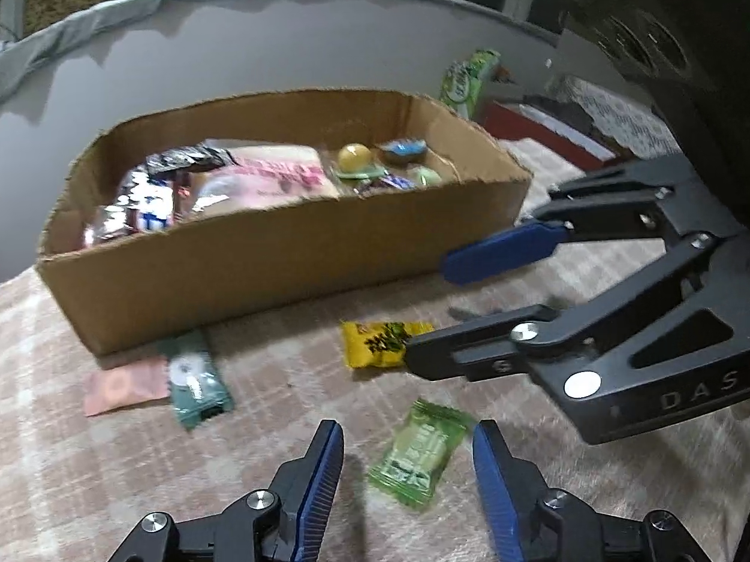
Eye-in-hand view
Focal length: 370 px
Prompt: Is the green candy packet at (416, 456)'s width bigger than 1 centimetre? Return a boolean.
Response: true

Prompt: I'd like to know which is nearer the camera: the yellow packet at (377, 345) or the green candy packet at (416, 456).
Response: green candy packet

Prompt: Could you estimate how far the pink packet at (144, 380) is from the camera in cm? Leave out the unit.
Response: 13.1

